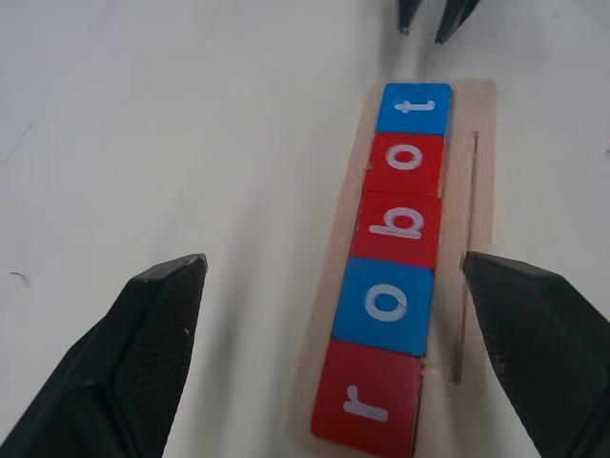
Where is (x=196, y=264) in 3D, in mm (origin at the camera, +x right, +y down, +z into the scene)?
(-28, 9, 96)

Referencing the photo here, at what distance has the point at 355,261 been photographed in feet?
0.412

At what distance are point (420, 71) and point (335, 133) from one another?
0.176 feet

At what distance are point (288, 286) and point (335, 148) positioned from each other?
6.8 cm

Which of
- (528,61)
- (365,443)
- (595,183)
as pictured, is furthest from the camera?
(528,61)

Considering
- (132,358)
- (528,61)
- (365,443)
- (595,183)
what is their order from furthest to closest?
1. (528,61)
2. (595,183)
3. (365,443)
4. (132,358)

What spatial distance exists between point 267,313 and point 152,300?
3.00 inches

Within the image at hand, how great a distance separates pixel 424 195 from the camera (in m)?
0.133

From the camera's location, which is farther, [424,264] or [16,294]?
[16,294]

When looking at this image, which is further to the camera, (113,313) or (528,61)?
(528,61)

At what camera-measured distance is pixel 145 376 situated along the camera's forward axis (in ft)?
0.219

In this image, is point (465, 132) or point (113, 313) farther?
point (465, 132)

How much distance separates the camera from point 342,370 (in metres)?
0.109

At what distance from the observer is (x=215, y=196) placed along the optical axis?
0.177m

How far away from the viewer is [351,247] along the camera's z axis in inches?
5.08

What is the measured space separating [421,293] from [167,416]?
0.252 feet

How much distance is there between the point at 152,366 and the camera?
0.070m

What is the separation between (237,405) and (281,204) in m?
0.082

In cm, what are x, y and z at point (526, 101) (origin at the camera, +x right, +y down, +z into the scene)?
(9.5, -5.6, 16.1)

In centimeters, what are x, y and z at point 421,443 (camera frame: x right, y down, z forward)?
(3.2, 6.0, 10.4)

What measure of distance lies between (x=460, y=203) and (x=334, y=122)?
73 millimetres

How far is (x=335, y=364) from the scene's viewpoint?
111 mm

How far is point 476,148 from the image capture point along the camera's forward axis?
0.505 feet
